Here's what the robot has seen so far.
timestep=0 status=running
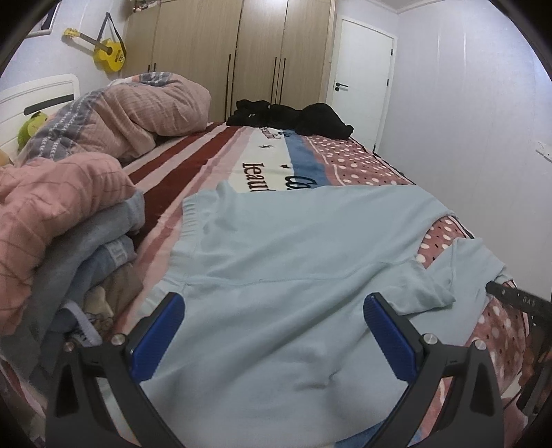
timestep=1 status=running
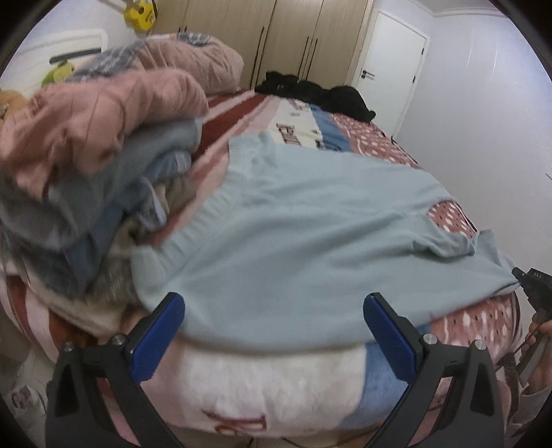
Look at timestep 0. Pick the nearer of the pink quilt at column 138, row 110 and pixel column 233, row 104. The pink quilt at column 138, row 110.
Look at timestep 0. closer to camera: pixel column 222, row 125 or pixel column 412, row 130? Pixel column 222, row 125.
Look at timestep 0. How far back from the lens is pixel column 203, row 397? Approx. 11.1 cm.
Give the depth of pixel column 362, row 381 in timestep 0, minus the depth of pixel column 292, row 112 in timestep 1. -56.9 cm.
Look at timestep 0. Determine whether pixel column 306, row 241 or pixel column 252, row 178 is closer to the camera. Pixel column 306, row 241.
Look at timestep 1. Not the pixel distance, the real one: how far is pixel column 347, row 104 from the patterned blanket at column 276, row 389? Approx. 111.2 cm.
